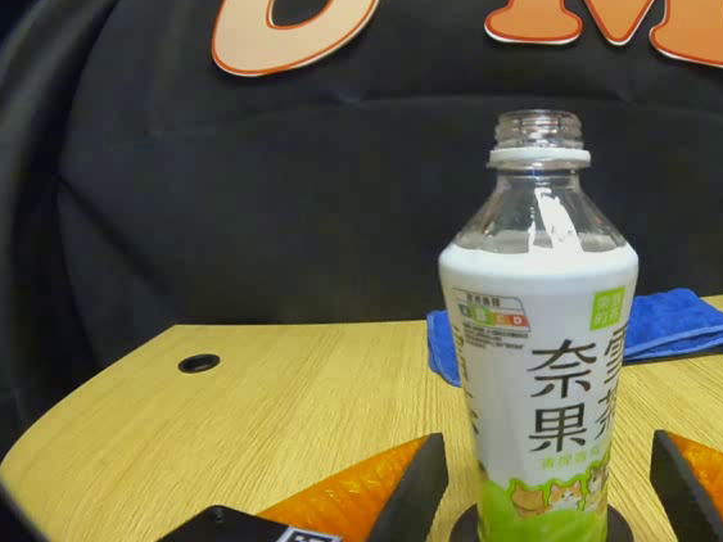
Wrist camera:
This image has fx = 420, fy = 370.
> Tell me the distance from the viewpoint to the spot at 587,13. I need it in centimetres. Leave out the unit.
37
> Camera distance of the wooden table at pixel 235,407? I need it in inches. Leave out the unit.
15
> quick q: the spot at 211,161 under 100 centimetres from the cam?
yes
